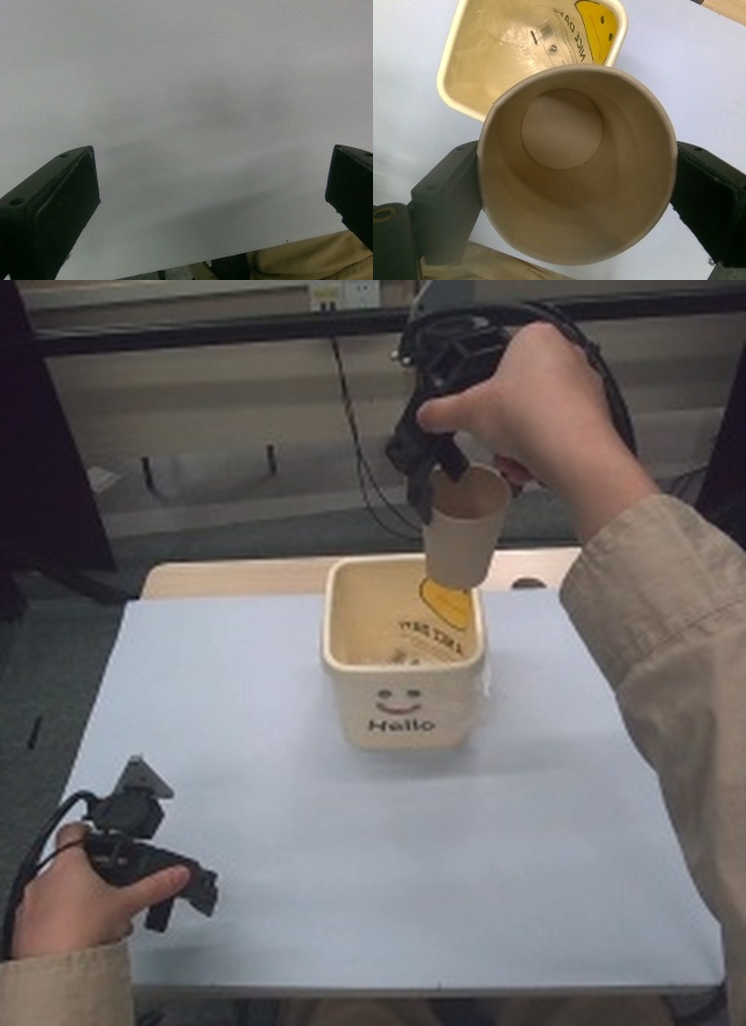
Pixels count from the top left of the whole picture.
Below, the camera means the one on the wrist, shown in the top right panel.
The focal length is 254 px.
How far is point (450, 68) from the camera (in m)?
0.26
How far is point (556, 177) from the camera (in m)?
0.17
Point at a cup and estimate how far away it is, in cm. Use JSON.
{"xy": [576, 162], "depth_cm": 17.6}
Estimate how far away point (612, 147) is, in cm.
15.6
